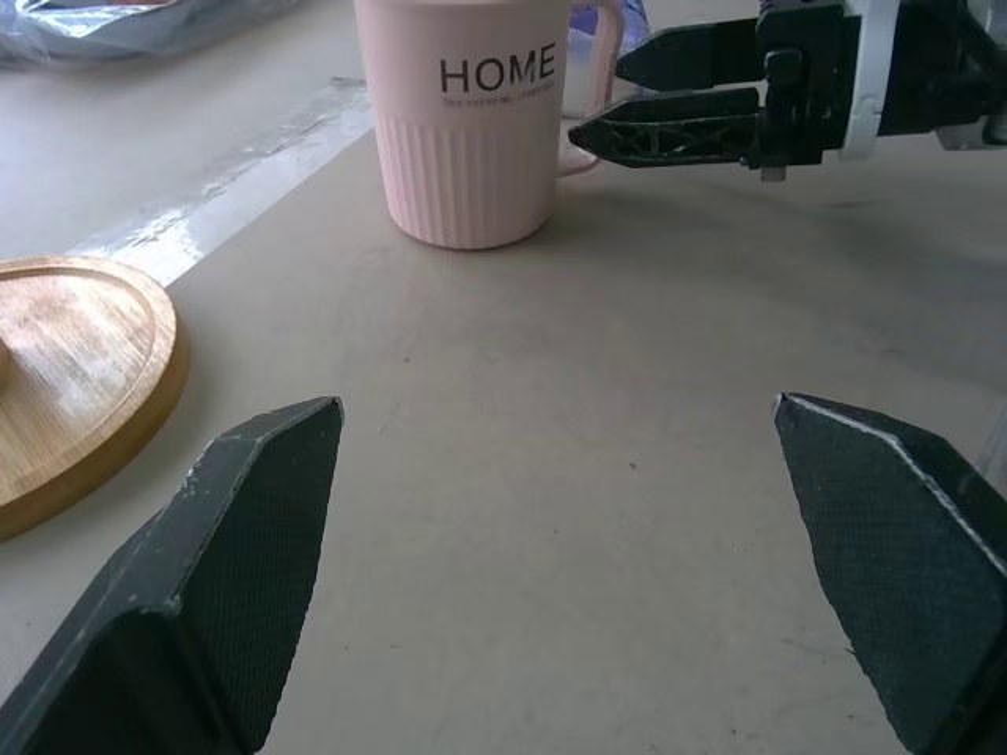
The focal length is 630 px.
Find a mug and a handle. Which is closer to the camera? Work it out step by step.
Mug: at (466, 74), depth ≈ 20.9 cm
Handle: at (603, 82), depth ≈ 26.1 cm
Depths: 20.9 < 26.1
Closer to the camera: mug
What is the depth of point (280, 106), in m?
0.36
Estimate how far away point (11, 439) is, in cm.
18.1
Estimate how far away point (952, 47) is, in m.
0.20
